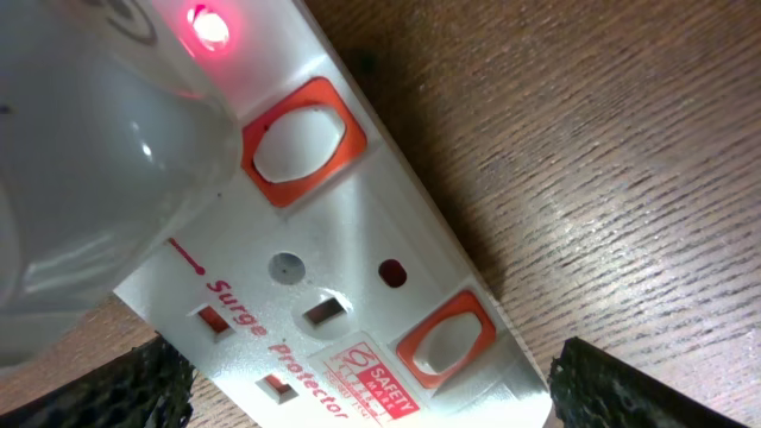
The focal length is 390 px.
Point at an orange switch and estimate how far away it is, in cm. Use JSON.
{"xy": [456, 334], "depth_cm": 8.7}
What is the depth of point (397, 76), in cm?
8.8
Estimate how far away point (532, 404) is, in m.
0.10
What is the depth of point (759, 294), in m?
0.11
